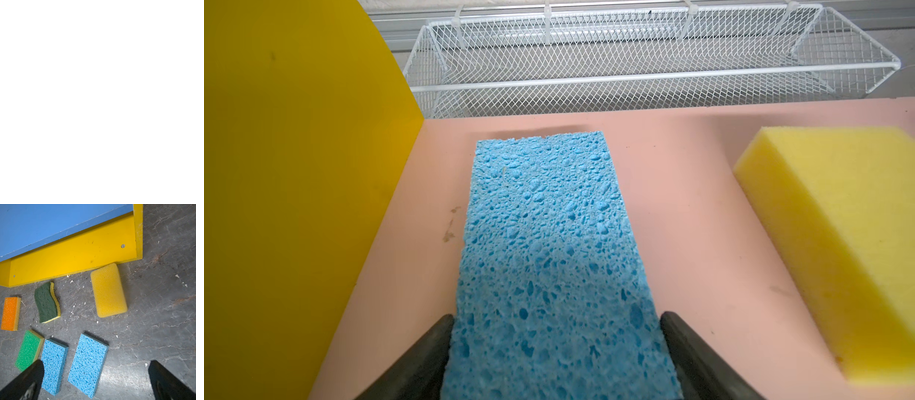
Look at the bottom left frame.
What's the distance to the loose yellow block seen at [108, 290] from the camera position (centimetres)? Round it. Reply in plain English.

The loose yellow block seen at [108, 290] lies at roughly 26 cm from the camera.

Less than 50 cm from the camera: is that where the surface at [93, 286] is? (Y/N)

Y

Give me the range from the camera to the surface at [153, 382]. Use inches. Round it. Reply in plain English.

The surface at [153, 382] appears at a camera distance of 3 in.

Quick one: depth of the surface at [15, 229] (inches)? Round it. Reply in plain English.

From where the picture was taken, the surface at [15, 229] is about 9 in away.

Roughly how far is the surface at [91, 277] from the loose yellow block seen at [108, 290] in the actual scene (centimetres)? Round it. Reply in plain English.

The straight-line distance between the surface at [91, 277] and the loose yellow block seen at [108, 290] is 6 cm.

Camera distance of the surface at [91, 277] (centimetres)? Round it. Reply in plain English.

Relative to the camera, the surface at [91, 277] sits at a depth of 28 cm.

